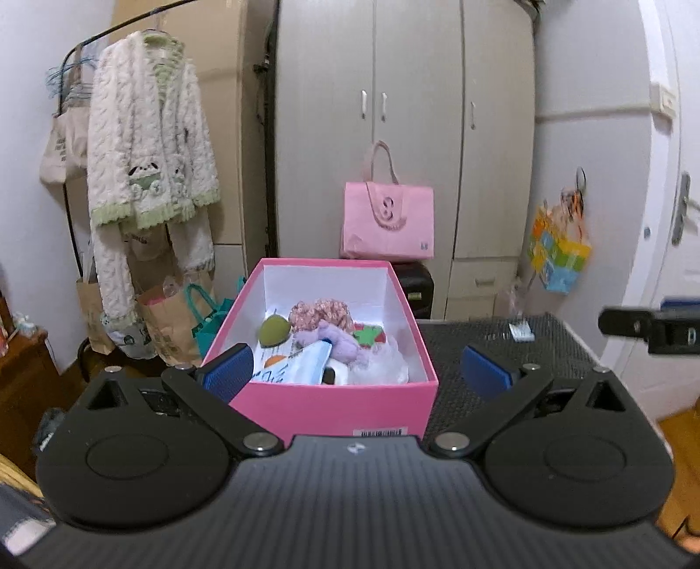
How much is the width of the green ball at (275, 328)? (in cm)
around 4.1cm

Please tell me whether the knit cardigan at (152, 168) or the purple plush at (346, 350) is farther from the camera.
the knit cardigan

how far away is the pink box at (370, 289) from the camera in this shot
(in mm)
around 525mm

